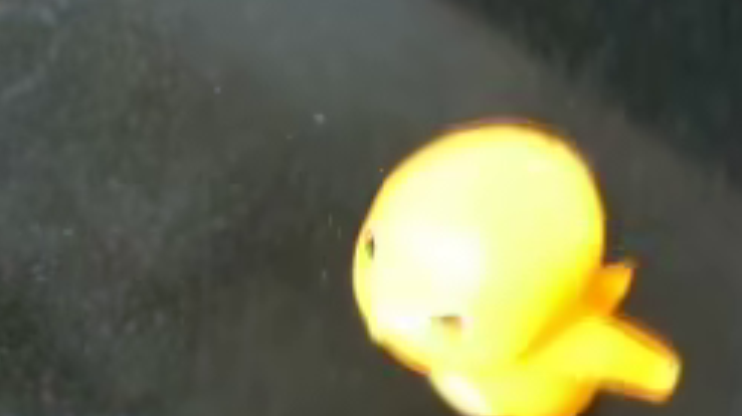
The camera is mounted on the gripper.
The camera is 35 cm above the countertop.
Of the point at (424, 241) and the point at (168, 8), the point at (424, 241) is higher.
